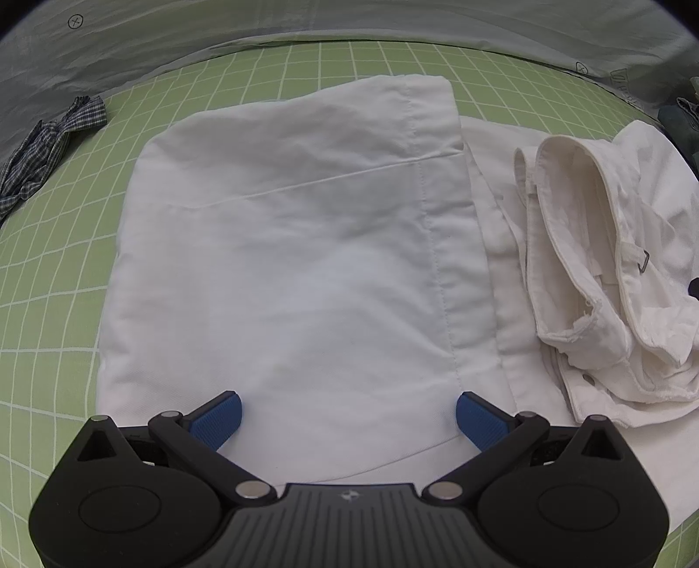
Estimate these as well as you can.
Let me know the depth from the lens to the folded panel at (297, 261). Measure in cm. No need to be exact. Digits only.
17

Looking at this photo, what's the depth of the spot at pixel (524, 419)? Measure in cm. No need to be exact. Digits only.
9

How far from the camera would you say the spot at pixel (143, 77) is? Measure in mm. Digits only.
305

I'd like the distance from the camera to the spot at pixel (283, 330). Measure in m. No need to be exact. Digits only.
0.15

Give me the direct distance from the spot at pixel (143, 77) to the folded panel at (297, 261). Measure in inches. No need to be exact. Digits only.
17

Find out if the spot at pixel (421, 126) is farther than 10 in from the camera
nope

